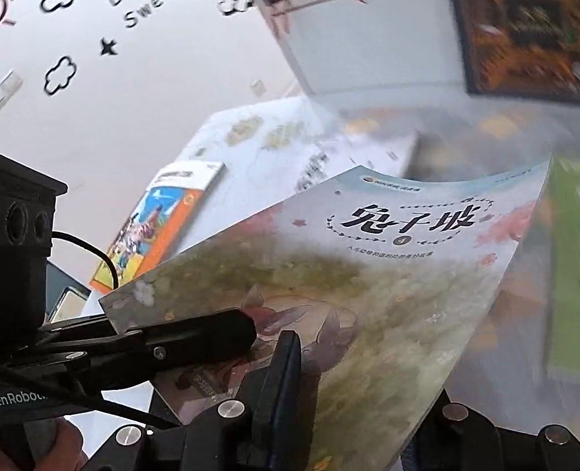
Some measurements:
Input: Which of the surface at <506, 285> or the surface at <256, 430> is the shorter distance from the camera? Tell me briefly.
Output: The surface at <256, 430> is in front.
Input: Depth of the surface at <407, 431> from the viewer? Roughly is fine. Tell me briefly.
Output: It's about 7 cm away.
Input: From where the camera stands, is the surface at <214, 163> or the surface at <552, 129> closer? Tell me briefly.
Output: The surface at <552, 129> is in front.
